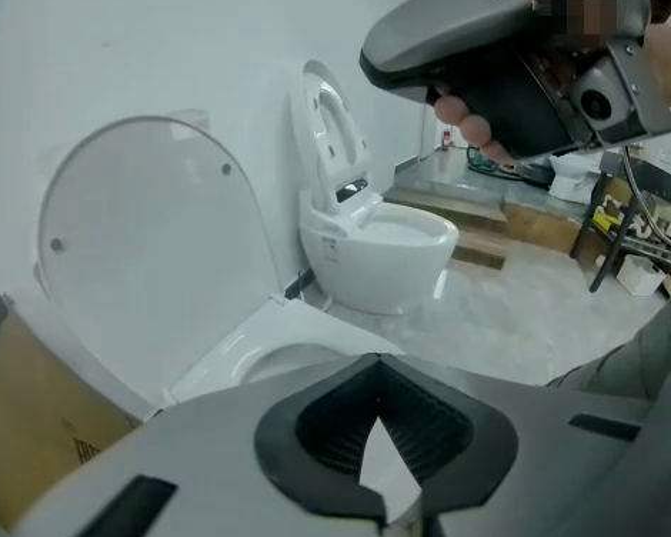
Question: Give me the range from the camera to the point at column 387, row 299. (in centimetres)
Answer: 90.6

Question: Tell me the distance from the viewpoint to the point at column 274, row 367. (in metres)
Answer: 0.454

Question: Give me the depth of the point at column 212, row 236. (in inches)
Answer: 14.3

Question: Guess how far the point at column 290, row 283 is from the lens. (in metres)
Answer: 1.082

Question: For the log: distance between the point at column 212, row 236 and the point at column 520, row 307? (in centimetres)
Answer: 132.4

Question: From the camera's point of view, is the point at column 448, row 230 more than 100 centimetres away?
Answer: Nope.

